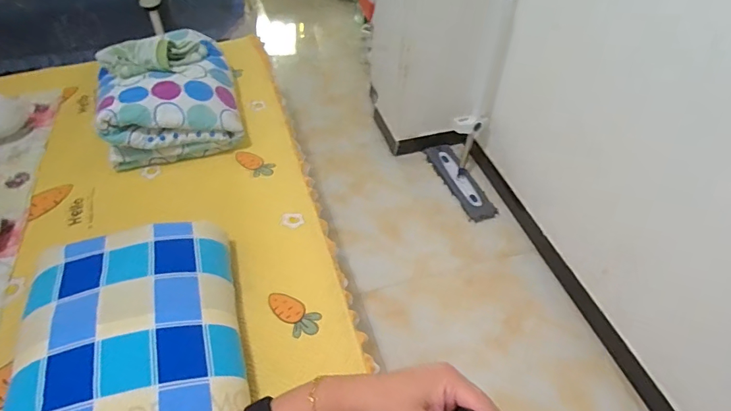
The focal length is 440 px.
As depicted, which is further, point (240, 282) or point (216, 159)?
point (216, 159)

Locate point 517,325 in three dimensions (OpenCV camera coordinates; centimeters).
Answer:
(50.6, 40.4, 151.4)

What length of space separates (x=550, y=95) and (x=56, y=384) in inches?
68.54

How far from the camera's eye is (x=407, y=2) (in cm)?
172.8

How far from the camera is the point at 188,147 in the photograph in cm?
136.2

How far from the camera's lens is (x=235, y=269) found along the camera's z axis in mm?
1130

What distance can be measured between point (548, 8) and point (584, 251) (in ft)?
2.810

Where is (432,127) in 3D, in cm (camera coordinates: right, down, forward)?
(29.3, -34.8, 199.4)

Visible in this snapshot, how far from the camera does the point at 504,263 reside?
1.804 meters

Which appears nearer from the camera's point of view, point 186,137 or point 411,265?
point 186,137

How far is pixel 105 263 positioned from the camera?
3.135 ft

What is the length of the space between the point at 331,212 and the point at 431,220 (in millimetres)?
442

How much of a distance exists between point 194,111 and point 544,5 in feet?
4.073

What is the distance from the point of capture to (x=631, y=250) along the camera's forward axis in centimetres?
147.5

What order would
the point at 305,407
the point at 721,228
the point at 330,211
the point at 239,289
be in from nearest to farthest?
1. the point at 305,407
2. the point at 239,289
3. the point at 721,228
4. the point at 330,211

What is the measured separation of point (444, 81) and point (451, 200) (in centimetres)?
50.7

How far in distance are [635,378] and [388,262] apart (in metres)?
0.843

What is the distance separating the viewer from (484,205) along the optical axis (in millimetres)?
1907

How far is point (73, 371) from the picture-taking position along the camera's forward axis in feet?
2.580

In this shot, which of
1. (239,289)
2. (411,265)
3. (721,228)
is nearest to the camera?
(239,289)

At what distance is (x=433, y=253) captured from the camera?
1609mm

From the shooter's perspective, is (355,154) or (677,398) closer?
(677,398)

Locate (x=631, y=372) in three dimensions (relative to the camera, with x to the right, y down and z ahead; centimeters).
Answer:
(82.8, 52.5, 144.2)
